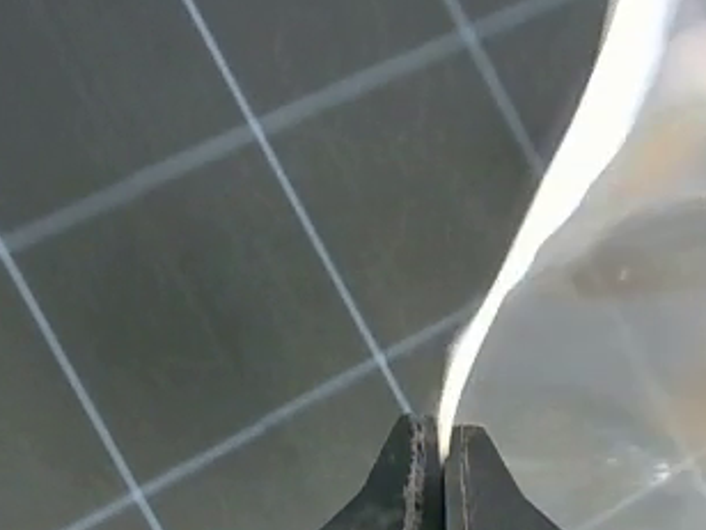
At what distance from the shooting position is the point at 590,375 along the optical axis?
1.301ft

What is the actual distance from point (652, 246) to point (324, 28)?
0.583 ft

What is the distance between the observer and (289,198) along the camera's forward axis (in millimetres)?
381

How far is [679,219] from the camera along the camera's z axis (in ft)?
1.364

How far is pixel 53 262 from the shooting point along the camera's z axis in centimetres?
36.4

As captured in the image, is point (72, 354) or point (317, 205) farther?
point (317, 205)

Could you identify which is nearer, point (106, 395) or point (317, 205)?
point (106, 395)

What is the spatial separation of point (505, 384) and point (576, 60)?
5.99 inches

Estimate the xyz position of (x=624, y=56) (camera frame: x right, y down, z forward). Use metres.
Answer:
(0.131, -0.101, 0.429)

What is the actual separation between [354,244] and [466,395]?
82 mm

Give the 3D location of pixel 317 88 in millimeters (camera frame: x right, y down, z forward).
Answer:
(-14, -74, 391)

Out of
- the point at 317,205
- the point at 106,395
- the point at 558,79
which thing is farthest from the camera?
the point at 558,79

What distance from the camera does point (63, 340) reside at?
1.179 ft

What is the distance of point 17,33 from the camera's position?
1.232 feet

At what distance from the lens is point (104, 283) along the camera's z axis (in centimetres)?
36.5

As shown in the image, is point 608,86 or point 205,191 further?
point 608,86

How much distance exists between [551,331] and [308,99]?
146mm

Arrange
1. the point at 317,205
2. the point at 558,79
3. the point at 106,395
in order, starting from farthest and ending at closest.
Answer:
the point at 558,79
the point at 317,205
the point at 106,395

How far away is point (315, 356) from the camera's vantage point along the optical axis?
14.67 inches

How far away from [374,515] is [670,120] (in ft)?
1.225

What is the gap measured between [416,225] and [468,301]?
40 millimetres

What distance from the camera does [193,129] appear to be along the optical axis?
1.247ft

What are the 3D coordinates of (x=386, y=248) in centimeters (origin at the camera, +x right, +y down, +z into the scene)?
(1.5, -0.6, 38.4)
